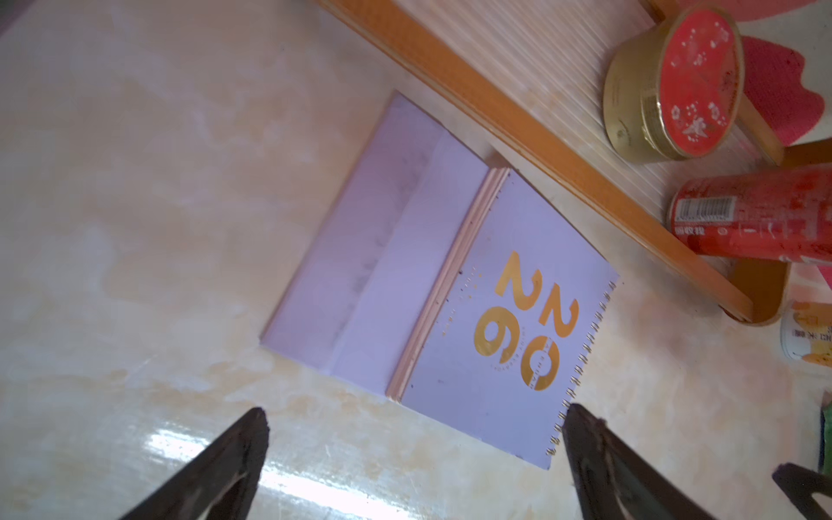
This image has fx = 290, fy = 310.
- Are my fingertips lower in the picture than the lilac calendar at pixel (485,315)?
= yes
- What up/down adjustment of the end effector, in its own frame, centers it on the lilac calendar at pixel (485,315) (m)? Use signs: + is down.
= 0.027
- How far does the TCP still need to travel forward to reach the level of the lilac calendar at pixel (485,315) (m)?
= 0.085
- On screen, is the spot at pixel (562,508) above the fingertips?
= no
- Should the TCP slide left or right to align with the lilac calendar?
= right
